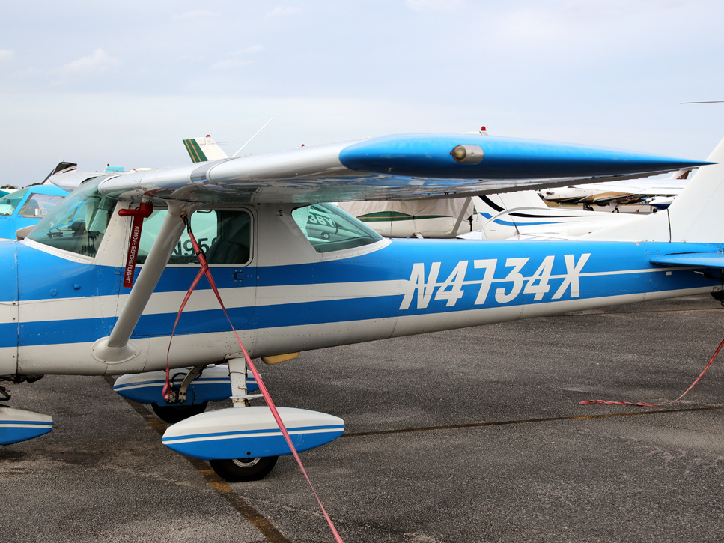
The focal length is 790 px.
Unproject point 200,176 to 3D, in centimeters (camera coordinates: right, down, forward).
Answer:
(-88, -52, 435)

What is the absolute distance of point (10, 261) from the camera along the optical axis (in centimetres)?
521

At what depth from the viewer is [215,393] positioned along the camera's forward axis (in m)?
6.42

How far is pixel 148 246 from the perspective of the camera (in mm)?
5440

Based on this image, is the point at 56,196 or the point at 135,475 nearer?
the point at 135,475

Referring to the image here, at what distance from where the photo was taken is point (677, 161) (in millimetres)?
3795

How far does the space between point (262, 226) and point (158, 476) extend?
1853 mm

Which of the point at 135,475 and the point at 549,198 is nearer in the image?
the point at 135,475

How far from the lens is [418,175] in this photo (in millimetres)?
3342

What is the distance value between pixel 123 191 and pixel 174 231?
0.48 metres

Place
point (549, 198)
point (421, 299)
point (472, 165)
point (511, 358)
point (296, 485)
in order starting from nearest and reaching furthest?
point (472, 165)
point (296, 485)
point (421, 299)
point (511, 358)
point (549, 198)

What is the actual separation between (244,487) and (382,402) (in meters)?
2.46

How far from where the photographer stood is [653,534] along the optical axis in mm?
4220

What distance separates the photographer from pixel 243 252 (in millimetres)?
5588

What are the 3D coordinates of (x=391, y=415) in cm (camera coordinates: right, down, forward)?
(25, 125, 682)

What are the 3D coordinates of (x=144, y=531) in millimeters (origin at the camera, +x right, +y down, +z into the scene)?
(-1188, 1421, 4242)

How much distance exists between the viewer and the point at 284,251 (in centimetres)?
572

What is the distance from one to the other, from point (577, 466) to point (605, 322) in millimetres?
7642

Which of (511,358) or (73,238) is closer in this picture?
(73,238)

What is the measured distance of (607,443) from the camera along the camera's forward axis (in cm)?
596

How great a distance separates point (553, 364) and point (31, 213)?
8.34 m

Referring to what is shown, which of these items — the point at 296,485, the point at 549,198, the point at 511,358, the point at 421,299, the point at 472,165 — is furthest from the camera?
the point at 549,198

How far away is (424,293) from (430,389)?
186cm
